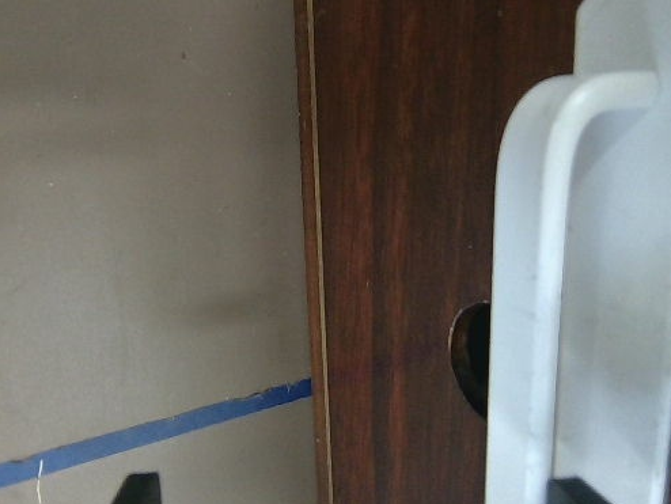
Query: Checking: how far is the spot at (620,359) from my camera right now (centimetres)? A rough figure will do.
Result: 15 cm or so.
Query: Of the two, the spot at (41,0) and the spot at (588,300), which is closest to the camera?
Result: Looks like the spot at (588,300).
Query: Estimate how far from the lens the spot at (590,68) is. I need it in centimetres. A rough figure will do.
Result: The depth is 14 cm.
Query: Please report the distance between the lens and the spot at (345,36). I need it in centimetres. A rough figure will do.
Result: Depth: 23 cm.
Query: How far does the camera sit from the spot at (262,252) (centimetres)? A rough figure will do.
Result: 28 cm from the camera.
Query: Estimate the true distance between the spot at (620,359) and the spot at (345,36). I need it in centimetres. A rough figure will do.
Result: roughly 15 cm
